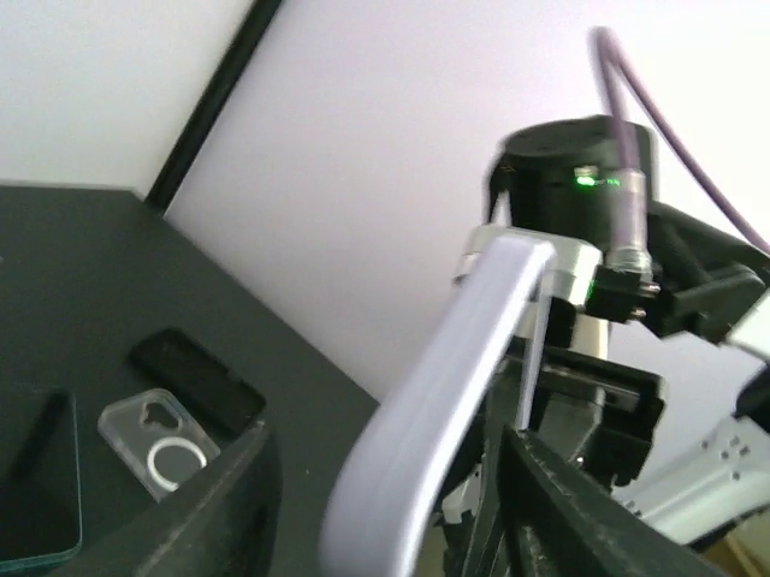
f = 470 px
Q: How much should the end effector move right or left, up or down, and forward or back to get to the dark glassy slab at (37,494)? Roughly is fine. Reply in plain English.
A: Reaching the dark glassy slab at (37,494) means the fingers travel 251mm left, 202mm down and 162mm forward.
